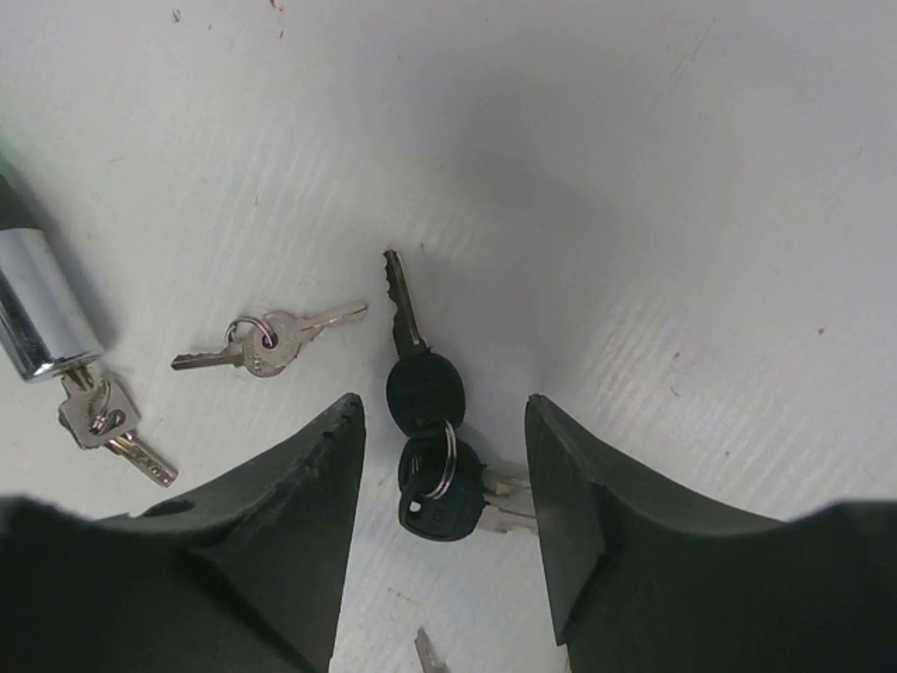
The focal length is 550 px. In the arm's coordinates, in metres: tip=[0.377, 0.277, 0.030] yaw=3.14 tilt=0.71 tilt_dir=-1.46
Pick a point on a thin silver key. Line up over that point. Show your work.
Thin silver key: at (425, 652)
Spot straight below the gripper: (447, 400)
Error right in the image ≈ -0.008 m
Error up in the image ≈ -0.089 m
Image right, in the arm's axes = (cos(yaw), sin(yaw)) = (cos(3.14), sin(3.14)) = (-1.000, 0.002)
Image up, in the arm's axes = (-sin(yaw), cos(yaw)) = (-0.002, -1.000)
Move = error right × image right + error up × image up = -0.008 × (-1.000, 0.002) + (-0.089) × (-0.002, -1.000) = (0.008, 0.089) m
Target = tip + move = (0.377, 0.277) + (0.008, 0.089) = (0.385, 0.366) m
Length of the move = √(0.008² + 0.089²) = 0.089 m
Already lined up (within 0.02 m)? 0.089 ≥ 0.02, so no
